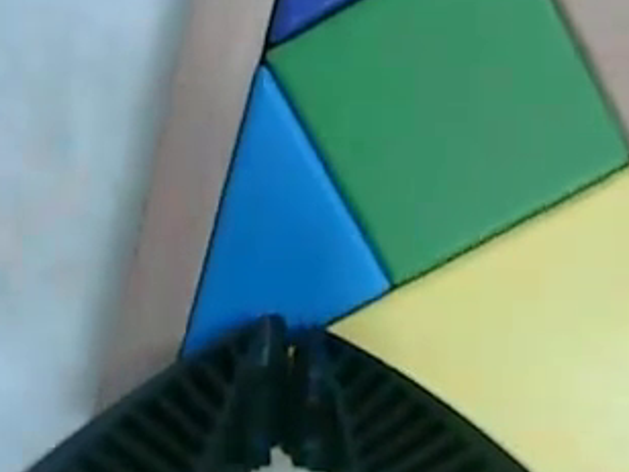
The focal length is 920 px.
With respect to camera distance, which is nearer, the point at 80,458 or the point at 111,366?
the point at 80,458

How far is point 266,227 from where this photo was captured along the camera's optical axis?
0.126m

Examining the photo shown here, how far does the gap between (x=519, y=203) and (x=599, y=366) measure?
2.7cm

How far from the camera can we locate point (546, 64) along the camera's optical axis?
4.68 inches

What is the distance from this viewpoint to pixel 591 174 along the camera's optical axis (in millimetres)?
122

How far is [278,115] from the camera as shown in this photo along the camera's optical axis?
122 mm

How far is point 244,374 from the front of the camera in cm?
11.6

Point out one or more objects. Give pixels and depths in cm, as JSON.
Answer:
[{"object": "small light blue triangle", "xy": [270, 231], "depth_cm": 12.6}, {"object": "square wooden tray", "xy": [197, 80], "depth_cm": 12.1}, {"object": "yellow triangle", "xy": [585, 366], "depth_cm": 12.9}, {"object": "green square", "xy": [452, 111], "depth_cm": 12.1}]

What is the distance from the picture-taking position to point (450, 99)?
0.394 feet

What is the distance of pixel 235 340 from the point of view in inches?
4.81

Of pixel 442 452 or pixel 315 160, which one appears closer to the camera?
pixel 442 452

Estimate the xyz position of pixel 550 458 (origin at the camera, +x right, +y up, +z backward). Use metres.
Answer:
(0.034, -0.032, -0.133)

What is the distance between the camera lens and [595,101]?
12.0cm

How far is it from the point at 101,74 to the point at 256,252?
1.30 inches

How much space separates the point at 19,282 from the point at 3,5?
0.040 m

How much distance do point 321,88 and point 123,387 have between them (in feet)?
0.167

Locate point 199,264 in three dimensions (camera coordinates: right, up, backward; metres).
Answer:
(-0.016, -0.004, -0.127)
